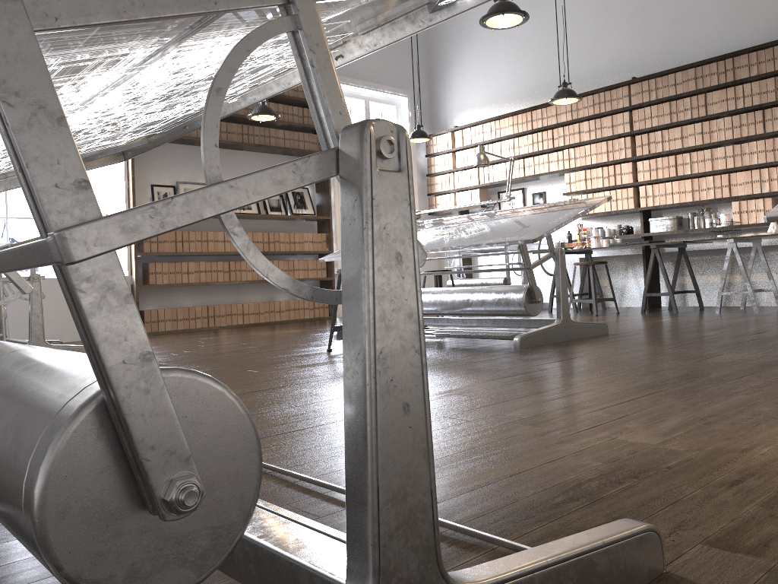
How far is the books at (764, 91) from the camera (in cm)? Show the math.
Endpoints: (763, 79), (764, 103)
True span ≈ 21.7 cm
Span in the image = √((764 − 763)² + (103 − 79)²) = 24 px
Focal length ≈ 670 px
Distance from the camera = focal length × true span ÷ span in the image = 670 × 21.7 ÷ 24 = 605.8 cm
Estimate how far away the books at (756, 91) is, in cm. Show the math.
Endpoints: (755, 81), (757, 104)
True span ≈ 21.9 cm
Span in the image = √((757 − 755)² + (104 − 81)²) = 23 px
Distance from the camera = focal length × true span ÷ span in the image = 670 × 21.9 ÷ 23 = 638.0 cm
